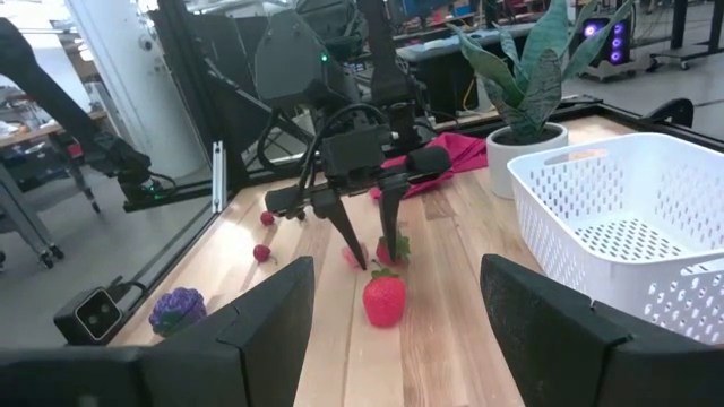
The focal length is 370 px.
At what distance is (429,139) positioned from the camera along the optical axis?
28.05 inches

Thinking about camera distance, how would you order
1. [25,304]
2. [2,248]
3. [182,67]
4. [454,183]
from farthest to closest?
1. [2,248]
2. [25,304]
3. [182,67]
4. [454,183]

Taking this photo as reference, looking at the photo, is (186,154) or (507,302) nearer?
(507,302)

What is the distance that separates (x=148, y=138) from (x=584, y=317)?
14.998 feet

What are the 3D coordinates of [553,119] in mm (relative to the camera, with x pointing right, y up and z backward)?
(371, 168, -710)

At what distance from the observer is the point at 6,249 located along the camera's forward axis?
3460 millimetres

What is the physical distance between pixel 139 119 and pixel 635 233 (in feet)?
14.58

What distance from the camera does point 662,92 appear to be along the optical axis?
3281mm

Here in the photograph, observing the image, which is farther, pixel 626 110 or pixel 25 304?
pixel 25 304

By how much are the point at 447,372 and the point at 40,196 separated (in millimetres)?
4622

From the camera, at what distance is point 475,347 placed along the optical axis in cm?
28.5

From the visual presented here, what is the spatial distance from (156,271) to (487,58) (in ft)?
1.70

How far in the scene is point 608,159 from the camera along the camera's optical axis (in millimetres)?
370

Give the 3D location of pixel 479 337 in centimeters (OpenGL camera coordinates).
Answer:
(9.3, -10.6, -29.3)

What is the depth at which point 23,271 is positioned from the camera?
114.42 inches

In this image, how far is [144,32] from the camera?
12.283 feet

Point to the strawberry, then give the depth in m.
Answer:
(382, 251), 0.407 m

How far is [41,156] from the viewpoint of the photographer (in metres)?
3.41
